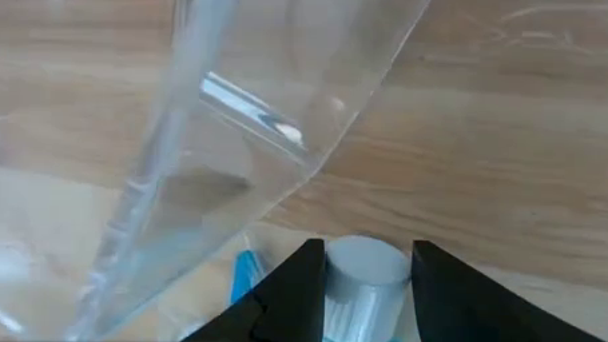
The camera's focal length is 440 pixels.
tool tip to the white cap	0.4 cm
